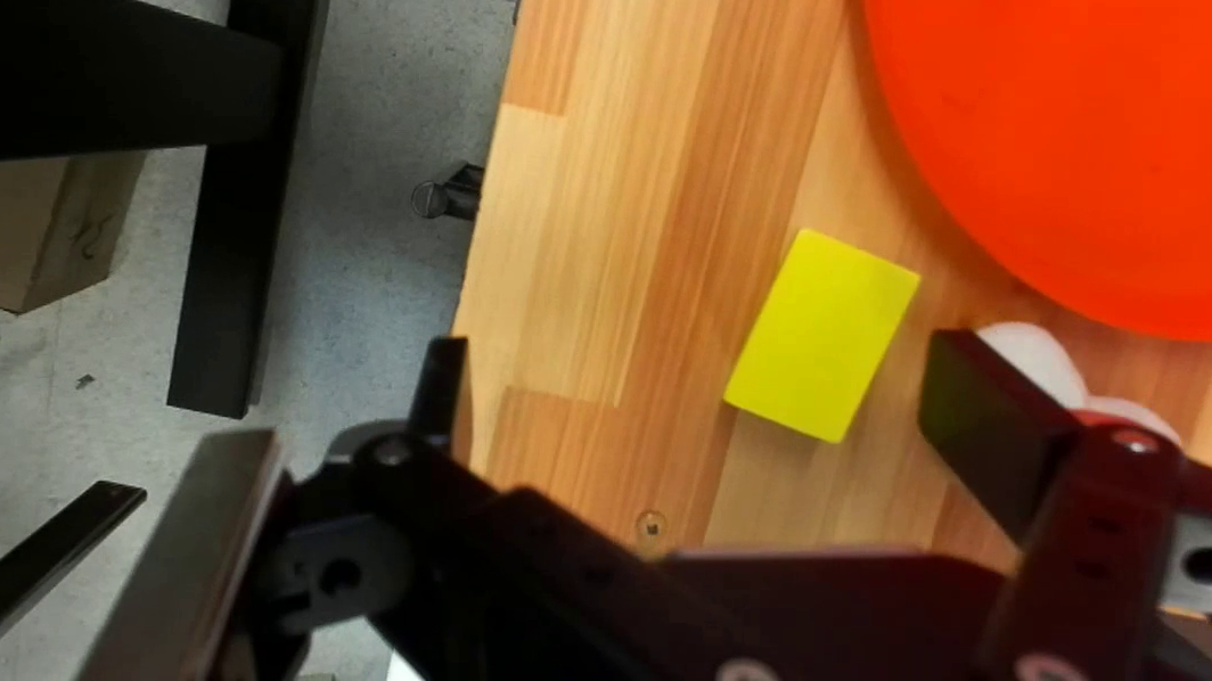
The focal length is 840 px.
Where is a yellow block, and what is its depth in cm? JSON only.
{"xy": [824, 336], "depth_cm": 17.5}
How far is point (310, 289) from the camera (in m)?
0.79
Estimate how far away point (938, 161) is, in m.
0.20
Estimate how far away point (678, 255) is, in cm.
21.1
